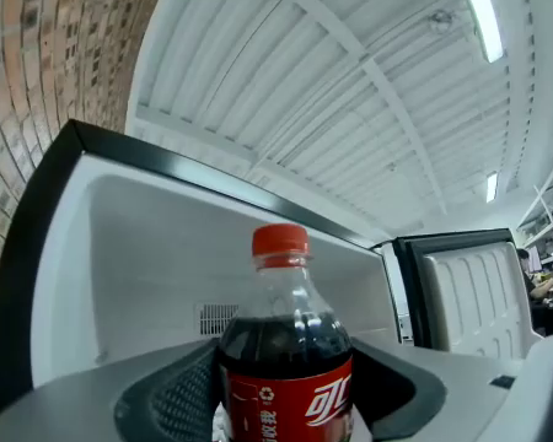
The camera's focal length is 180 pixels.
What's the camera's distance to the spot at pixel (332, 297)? Around 33.1 cm.
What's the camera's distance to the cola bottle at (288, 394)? Around 5.3 cm.
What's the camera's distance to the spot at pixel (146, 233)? Around 12.4 cm.
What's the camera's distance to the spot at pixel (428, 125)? Around 170.9 cm.
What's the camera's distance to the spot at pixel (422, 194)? Around 295.4 cm.
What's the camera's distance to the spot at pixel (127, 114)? Around 105.3 cm.
